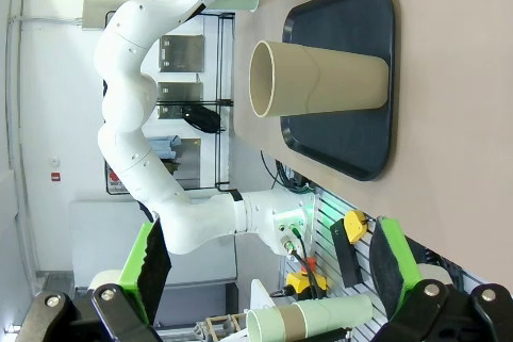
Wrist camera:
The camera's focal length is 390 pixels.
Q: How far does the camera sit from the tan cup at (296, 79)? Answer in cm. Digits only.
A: 39.8
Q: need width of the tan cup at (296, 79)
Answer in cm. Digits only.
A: 7.0
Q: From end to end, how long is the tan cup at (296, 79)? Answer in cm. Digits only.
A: 16.7
